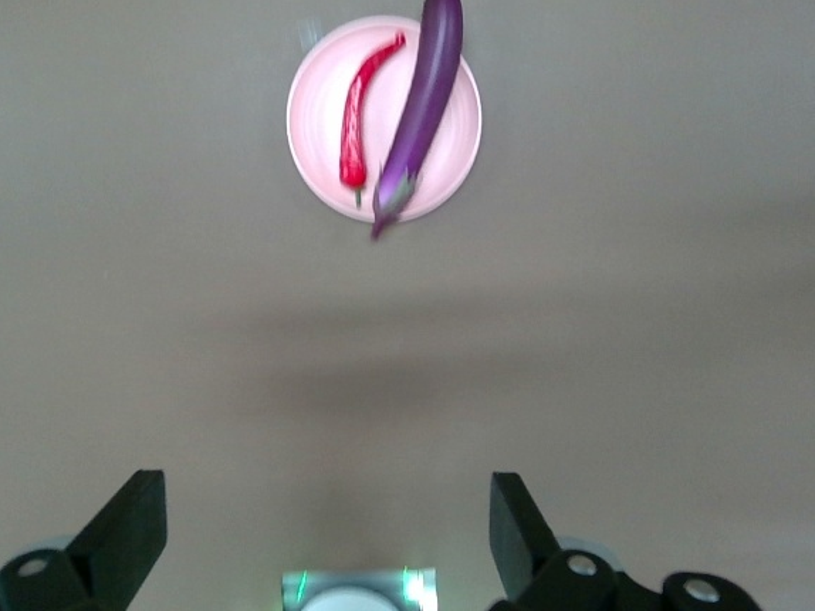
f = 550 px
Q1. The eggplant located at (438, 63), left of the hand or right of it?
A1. Right, no doubt.

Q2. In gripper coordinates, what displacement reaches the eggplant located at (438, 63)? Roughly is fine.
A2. Shift 0.08 metres right, 0.22 metres up and 0.35 metres forward.

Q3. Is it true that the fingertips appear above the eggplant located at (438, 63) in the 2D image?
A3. No.

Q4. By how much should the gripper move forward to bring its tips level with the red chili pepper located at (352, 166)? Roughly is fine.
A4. The red chili pepper located at (352, 166): 0.42 metres.

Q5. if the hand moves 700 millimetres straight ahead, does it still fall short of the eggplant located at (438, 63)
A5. no

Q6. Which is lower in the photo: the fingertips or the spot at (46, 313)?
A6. The fingertips are lower in the photo.

